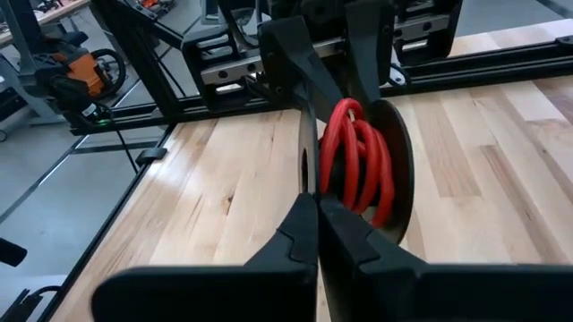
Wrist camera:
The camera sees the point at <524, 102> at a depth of 409 millimetres.
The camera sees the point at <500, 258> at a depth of 270 millimetres.
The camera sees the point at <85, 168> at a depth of 2073 millimetres.
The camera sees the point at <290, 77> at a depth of 187 millimetres.
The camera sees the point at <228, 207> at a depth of 397 millimetres.
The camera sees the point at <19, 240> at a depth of 1675 millimetres.
